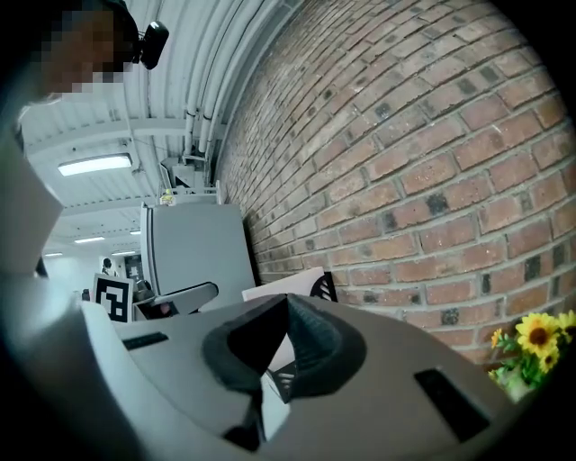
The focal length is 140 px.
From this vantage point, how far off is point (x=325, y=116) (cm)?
33.7 cm
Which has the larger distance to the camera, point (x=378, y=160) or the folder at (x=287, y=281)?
The folder at (x=287, y=281)
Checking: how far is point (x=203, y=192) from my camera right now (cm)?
121.3 cm
